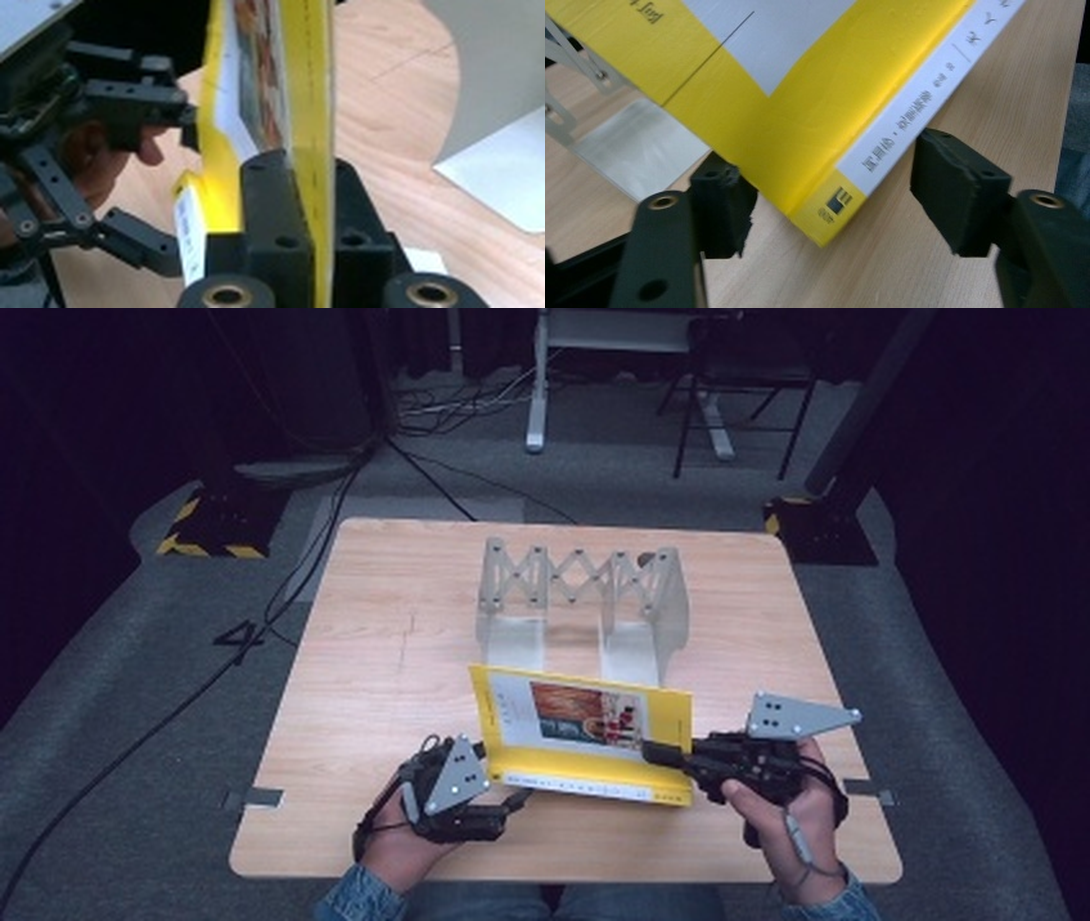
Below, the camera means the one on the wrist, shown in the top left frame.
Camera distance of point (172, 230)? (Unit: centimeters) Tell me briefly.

Roughly 40.0 cm from the viewpoint.

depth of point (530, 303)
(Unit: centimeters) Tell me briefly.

It's about 29.9 cm away.

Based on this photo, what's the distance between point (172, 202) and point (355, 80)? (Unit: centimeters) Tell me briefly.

Roughly 18.9 cm in a straight line.

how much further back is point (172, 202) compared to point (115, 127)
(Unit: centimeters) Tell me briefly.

Estimated 12.6 cm.

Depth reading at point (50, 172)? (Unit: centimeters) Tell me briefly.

About 25.2 cm from the camera.

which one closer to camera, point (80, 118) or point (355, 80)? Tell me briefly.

Point (80, 118) is closer to the camera.

